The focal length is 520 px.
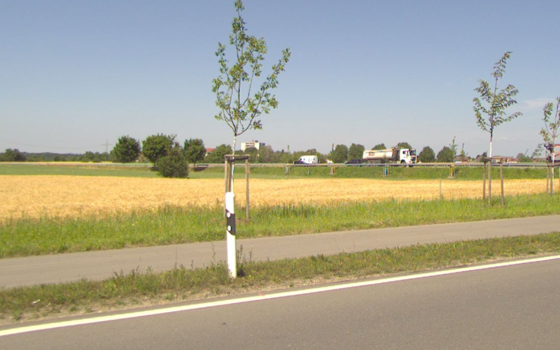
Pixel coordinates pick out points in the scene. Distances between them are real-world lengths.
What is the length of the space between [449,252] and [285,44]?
8.07 meters

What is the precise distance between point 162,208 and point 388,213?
266 inches

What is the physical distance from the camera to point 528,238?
9.39 m

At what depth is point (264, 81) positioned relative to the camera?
14.6 metres

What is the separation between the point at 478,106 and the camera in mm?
18872

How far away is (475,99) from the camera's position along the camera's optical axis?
18.8m

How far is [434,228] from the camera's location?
12098 mm

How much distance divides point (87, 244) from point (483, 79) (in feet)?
49.1

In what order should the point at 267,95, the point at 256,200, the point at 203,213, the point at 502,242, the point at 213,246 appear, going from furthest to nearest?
1. the point at 256,200
2. the point at 203,213
3. the point at 267,95
4. the point at 213,246
5. the point at 502,242

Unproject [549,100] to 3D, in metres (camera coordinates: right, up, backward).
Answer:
(14.24, 3.81, -26.80)

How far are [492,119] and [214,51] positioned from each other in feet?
34.9

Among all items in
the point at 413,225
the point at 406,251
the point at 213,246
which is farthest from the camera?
the point at 413,225

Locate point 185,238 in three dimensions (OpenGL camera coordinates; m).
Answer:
(-2.00, -1.29, -11.20)

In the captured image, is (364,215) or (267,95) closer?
(267,95)

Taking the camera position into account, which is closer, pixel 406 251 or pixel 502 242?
pixel 406 251

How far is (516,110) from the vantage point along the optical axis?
18668 mm

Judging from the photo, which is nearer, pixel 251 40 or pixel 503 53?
pixel 251 40

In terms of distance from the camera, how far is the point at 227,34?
1418 centimetres

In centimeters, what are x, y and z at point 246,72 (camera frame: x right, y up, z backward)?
(-87, 263, -1376)

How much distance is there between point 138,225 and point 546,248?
343 inches

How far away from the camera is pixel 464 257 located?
7.38 m

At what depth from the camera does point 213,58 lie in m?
13.9

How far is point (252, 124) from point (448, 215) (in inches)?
245
